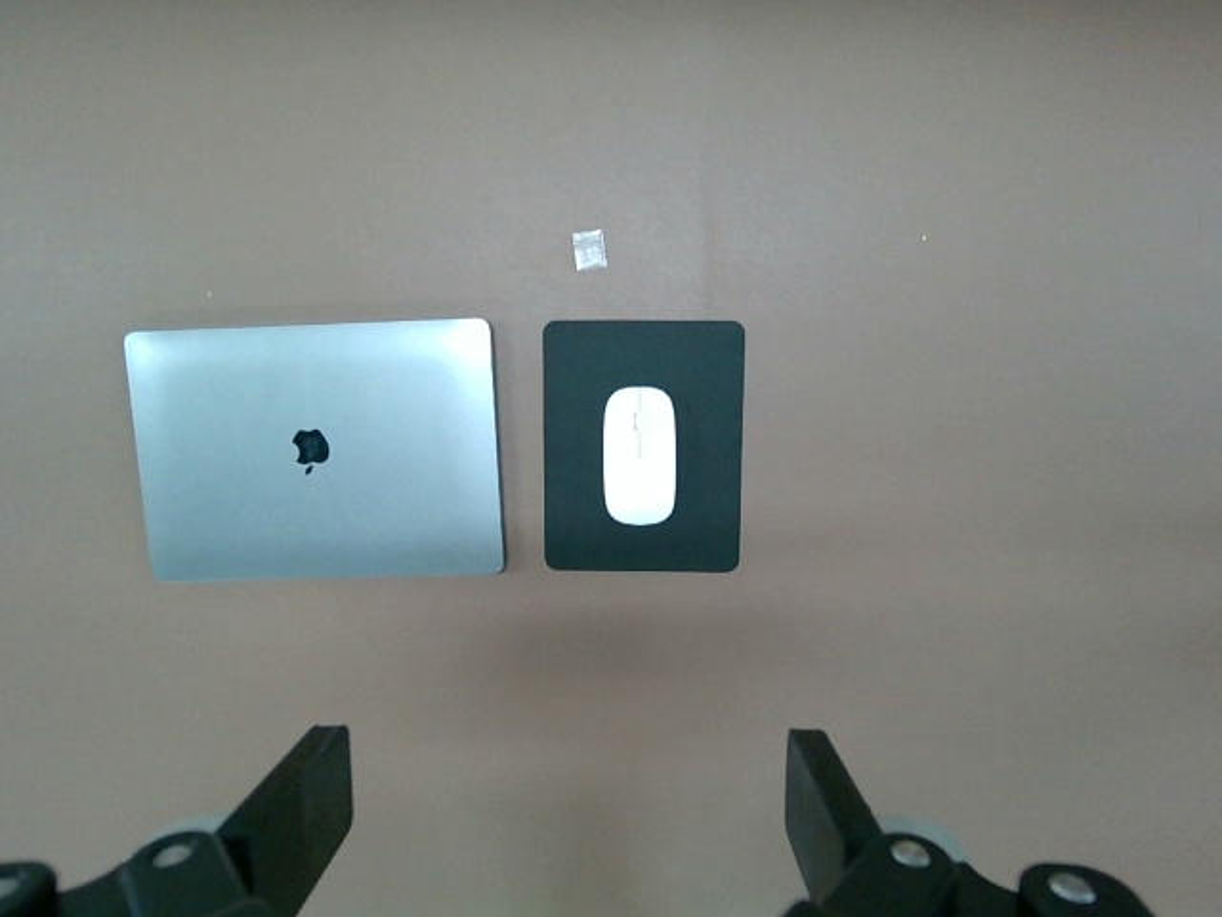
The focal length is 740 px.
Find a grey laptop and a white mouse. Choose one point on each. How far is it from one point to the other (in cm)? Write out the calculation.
Grey laptop: pixel (308, 449), depth ~ 61.2 cm
White mouse: pixel (638, 419), depth ~ 60.8 cm
Offset across the image ~ 27.5 cm
Depth offset = 61.2 - 60.8 = 0.4 cm
Straight-line distance = sqrt(offset across the image**2 + depth offset**2) = sqrt(27.5**2 + 0.4**2) = 27.5 cm
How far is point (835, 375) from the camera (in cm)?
60.0
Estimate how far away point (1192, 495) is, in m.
0.604
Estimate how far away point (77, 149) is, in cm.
59.4
